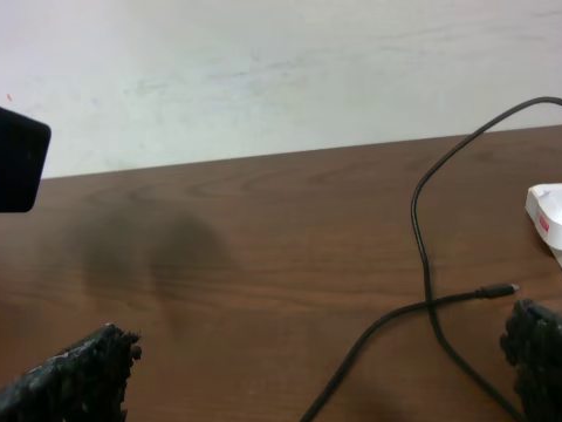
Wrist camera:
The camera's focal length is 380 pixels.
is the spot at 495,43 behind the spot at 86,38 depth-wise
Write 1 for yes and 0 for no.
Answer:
0
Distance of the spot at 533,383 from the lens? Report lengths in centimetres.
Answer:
8.2
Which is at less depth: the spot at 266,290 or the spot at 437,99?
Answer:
spot at 266,290
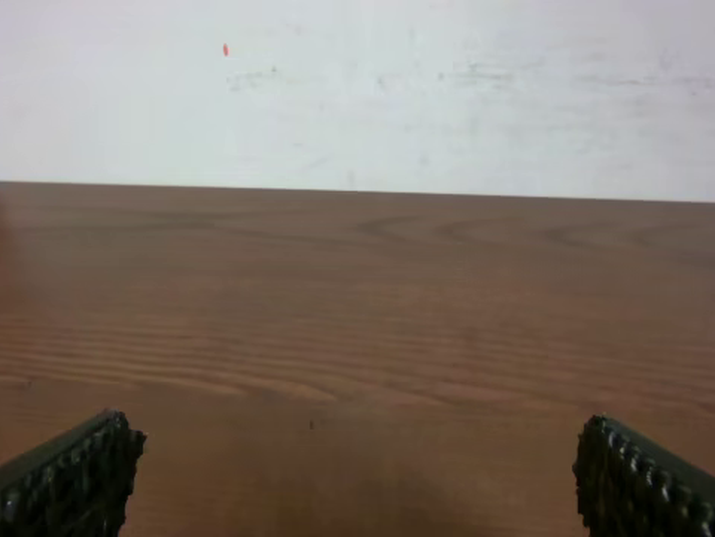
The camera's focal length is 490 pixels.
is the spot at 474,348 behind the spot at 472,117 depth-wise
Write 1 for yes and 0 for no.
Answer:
0
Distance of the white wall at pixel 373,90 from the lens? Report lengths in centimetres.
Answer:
54.8
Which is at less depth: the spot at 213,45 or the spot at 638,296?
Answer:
spot at 638,296
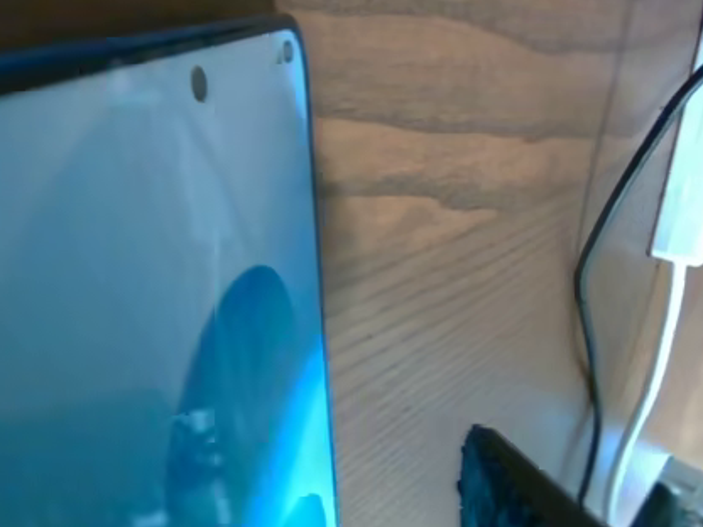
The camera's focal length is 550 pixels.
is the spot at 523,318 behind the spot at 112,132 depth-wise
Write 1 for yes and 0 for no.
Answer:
1
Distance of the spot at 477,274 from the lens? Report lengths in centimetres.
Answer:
16.7
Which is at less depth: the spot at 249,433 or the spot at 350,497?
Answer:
spot at 249,433
